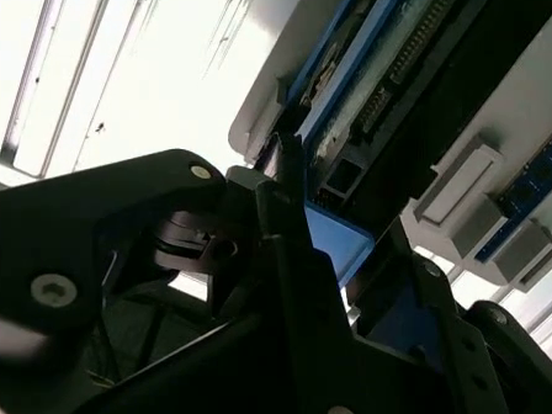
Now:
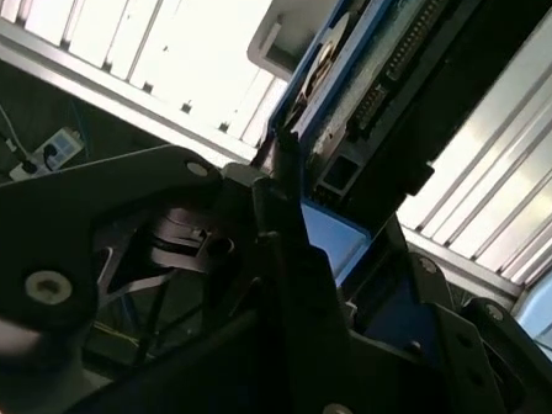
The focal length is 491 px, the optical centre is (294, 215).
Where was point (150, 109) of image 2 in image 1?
hidden
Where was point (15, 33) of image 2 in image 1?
out of view
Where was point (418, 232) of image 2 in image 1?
hidden
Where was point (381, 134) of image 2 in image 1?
moved
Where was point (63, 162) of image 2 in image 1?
hidden
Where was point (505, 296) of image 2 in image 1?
out of view
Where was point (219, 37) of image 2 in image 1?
[184, 112]
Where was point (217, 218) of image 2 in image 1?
on the gripper
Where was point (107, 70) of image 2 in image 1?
[10, 161]
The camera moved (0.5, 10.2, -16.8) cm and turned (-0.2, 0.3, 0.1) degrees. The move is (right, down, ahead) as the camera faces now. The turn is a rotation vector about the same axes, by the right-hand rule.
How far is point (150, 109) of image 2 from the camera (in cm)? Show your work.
In image 1: hidden, so can't triangulate
Depth by eye ≈ 46.7 cm
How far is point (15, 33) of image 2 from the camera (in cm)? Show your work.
In image 1: out of view, so can't triangulate
Depth by eye ≈ 42.9 cm
